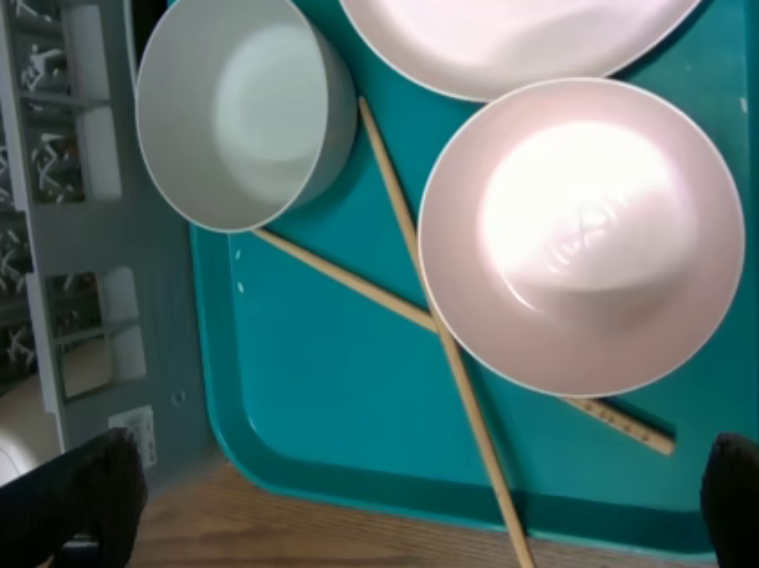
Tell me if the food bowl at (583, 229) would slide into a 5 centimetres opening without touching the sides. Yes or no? No.
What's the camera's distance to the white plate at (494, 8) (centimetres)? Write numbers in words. Twenty-six centimetres.
